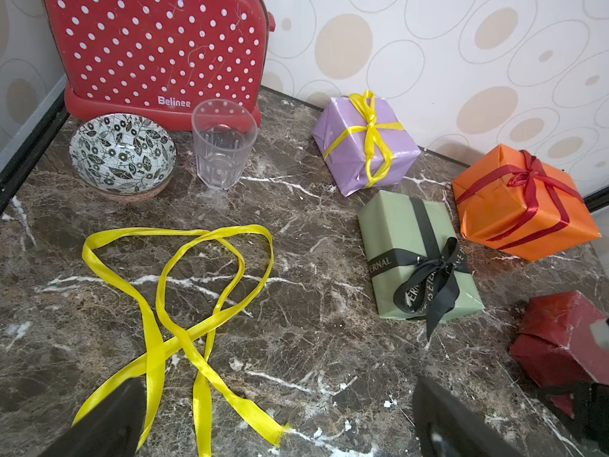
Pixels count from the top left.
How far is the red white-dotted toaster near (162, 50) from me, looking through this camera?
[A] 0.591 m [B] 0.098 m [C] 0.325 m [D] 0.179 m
[C]
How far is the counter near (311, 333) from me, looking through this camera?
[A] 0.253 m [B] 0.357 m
[B]
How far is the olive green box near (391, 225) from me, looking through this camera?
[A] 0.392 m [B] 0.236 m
[A]
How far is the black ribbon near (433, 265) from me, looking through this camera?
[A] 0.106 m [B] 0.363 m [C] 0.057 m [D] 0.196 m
[B]
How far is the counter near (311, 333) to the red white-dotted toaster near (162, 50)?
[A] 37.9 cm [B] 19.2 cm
[A]
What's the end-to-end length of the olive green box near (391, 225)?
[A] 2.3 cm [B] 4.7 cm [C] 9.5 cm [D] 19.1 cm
[D]
